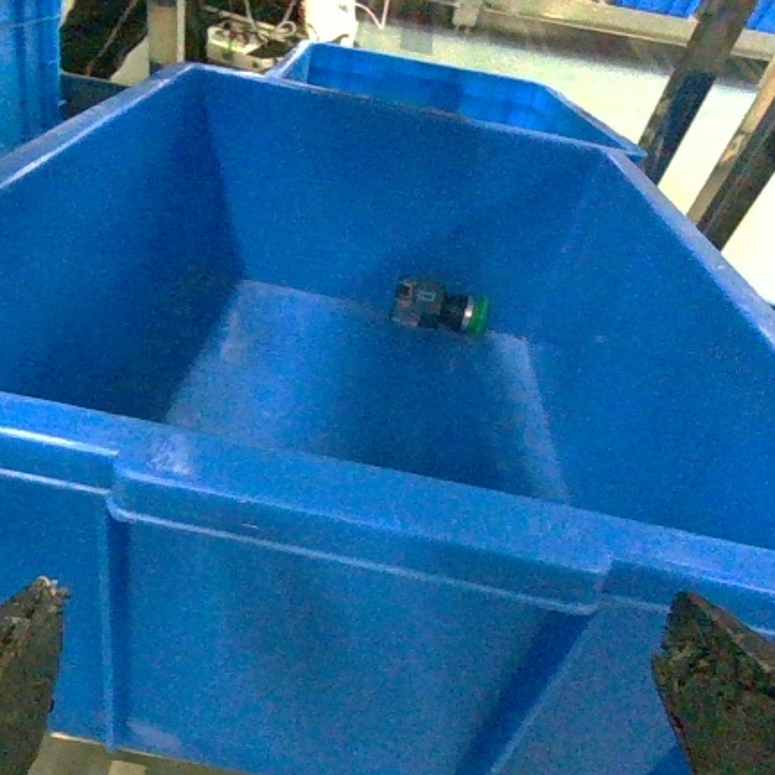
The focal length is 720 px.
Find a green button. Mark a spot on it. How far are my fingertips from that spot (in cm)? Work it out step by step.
Where the fingertips would meet: at (359, 605), depth ≈ 10.1 cm
Green button: at (442, 311), depth ≈ 60.9 cm
Forward = object depth − fingertip depth = 60.9 − 10.1 = 50.8 cm
Right of the fingertips ≈ 11.5 cm
Down from the fingertips ≈ -13.4 cm
Distance = √(forward² + right² + down²) = √(50.8² + 11.5² + (-13.4)²) = 53.8 cm
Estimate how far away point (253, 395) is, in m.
0.518
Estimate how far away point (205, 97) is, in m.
0.574
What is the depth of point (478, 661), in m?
0.212
